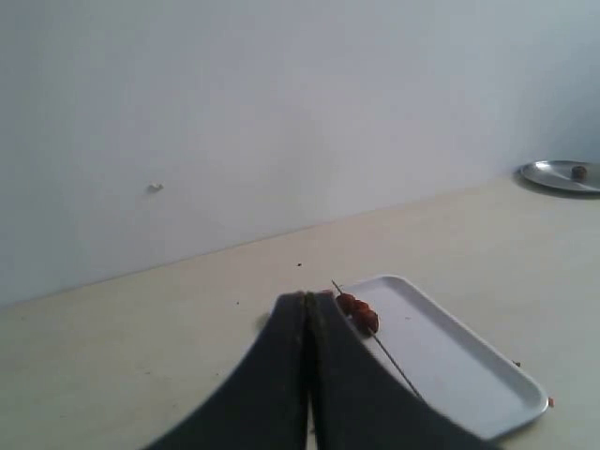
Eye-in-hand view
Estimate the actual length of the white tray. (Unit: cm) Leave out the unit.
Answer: 26
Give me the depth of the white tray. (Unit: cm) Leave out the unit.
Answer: 45
